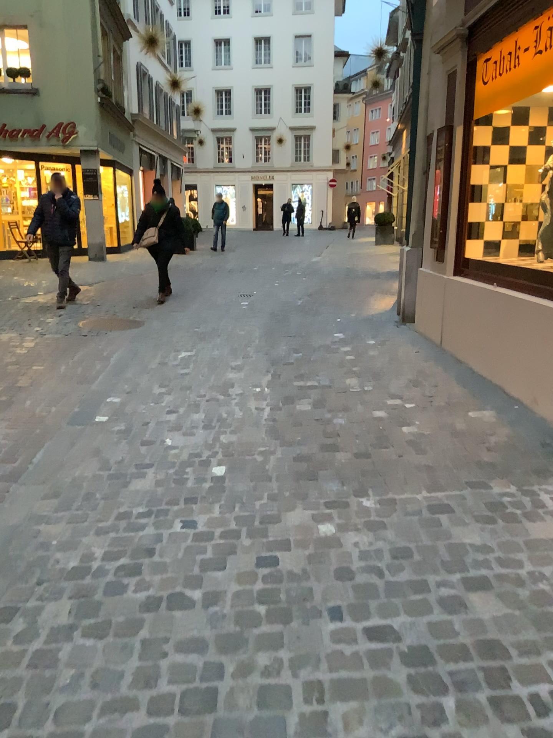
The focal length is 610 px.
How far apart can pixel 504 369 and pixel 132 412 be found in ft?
8.05

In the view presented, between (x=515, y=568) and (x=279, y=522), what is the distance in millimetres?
913

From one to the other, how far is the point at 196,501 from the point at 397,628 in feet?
3.74

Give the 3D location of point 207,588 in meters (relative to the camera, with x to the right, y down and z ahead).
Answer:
(-0.23, 0.78, 2.08)

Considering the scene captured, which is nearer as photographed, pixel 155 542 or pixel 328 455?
pixel 155 542

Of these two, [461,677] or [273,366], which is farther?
[273,366]

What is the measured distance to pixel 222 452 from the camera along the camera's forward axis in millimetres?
3256

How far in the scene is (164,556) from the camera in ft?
7.50

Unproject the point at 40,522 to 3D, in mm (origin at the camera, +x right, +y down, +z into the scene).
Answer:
(-992, 679, 2570)

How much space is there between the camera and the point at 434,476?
2.90 meters

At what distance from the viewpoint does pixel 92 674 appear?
172cm

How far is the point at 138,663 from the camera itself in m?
1.75

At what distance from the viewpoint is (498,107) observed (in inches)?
168

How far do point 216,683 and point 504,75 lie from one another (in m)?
4.19

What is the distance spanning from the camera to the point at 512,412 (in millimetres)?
3672

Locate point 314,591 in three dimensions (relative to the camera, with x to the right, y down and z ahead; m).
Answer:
(0.13, 0.78, 2.05)

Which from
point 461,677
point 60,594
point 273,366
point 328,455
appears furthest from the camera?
point 273,366

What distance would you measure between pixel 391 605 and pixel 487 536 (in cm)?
59

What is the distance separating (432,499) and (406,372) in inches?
79.7

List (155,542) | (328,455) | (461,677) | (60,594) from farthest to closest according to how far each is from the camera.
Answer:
(328,455) → (155,542) → (60,594) → (461,677)

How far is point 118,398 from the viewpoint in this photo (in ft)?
13.9

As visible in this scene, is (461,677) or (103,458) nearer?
(461,677)

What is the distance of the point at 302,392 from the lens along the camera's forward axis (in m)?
4.25
